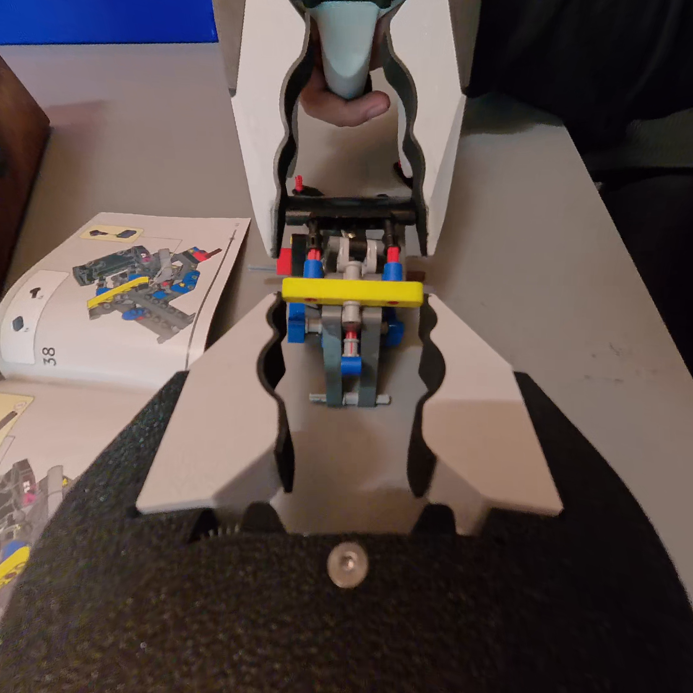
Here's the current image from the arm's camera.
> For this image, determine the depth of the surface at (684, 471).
15.4 cm.
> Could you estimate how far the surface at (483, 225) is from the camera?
22.3 cm.
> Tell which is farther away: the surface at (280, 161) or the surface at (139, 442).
The surface at (280, 161).
